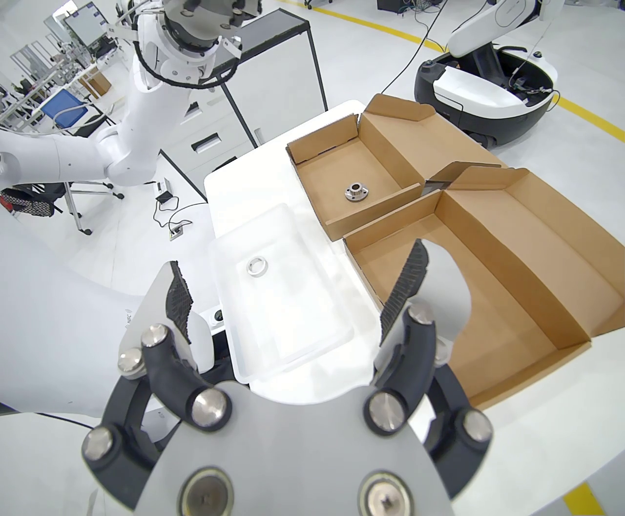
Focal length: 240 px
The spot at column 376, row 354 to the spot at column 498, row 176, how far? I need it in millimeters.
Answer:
About 458 millimeters, straight-line.
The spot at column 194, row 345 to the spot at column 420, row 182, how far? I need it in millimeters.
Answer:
About 593 millimeters, straight-line.
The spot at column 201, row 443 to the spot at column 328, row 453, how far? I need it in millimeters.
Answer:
About 29 millimeters, straight-line.
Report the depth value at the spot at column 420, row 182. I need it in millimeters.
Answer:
Around 481 millimeters.
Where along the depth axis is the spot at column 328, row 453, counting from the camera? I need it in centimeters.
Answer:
It's 5.0 centimeters away.
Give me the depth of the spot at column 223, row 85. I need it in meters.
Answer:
The depth is 0.861 meters.
